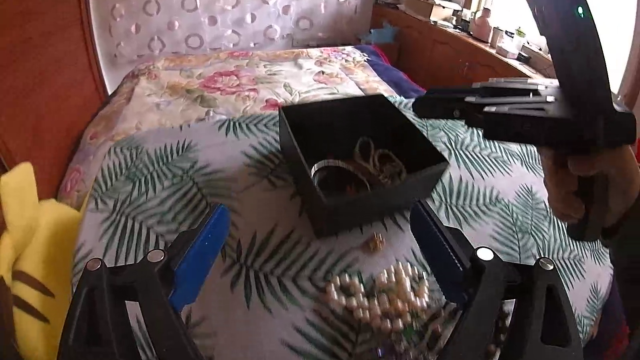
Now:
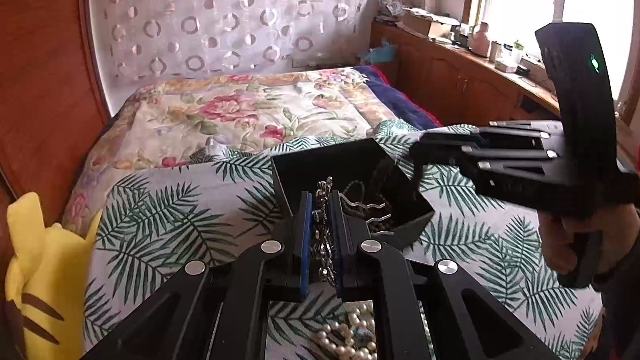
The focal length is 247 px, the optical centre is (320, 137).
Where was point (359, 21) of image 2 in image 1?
[361, 2]
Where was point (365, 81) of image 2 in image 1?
[366, 59]
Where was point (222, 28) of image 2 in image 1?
[223, 7]
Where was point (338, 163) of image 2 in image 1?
[347, 119]
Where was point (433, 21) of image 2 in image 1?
[435, 5]
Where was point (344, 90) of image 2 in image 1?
[345, 67]
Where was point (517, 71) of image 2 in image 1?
[519, 57]
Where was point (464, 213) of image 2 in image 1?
[473, 176]
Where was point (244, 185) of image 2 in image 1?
[249, 141]
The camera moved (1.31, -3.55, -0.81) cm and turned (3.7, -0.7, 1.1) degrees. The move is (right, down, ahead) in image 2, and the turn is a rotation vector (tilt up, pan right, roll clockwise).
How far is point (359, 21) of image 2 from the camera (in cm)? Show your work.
Same point in image 1: (361, 2)
Lens distortion: too large to triangulate
Estimated depth: about 206.8 cm
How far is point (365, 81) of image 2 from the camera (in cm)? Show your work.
Same point in image 1: (366, 59)
Lens distortion: small
Without the rotation = (366, 59) rotated by (-3.7, 0.7, -1.1) degrees = (367, 75)
Parallax in y = 75 - 81 = -6 px, too small to triangulate
Estimated depth: about 136.0 cm
